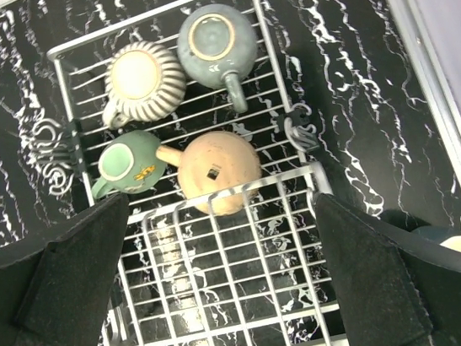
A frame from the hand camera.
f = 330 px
From the camera's view, which side of the teal-green cup at pixel <131, 168> should I push, right or left, to slide it toward the tan cup at pixel <218, 161>? Return JSON.
Answer: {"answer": "left"}
Which side of the teal-green cup at pixel <131, 168>, right or left, should a spoon go if it must sit between the teal-green cup at pixel <131, 168> and the tan cup at pixel <218, 161> in the picture? Return JSON.
Answer: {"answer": "right"}
